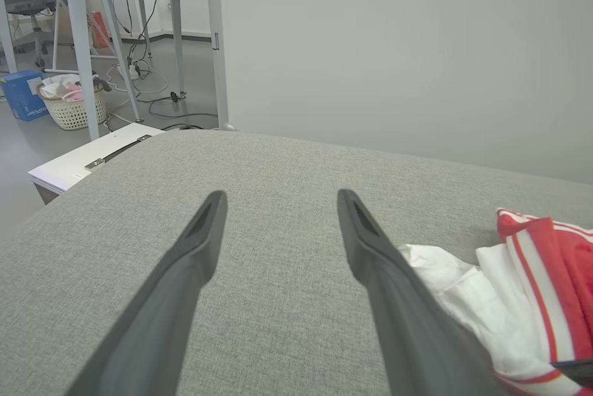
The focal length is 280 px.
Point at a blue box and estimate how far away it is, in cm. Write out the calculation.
Location: (20, 82)
Opposite edges: (19, 71), (30, 120)
Size in pixels = √((30 - 19)² + (120 - 71)²) = 50 px
Real size ≈ 21.5 cm
Depth = focal length × real size / size in pixels = 280 × 21.5 / 50 = 120.4 cm
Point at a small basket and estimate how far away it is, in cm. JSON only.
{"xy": [66, 111], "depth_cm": 114.2}
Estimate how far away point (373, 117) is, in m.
0.591
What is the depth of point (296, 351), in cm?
17.1
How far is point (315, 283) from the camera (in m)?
0.208
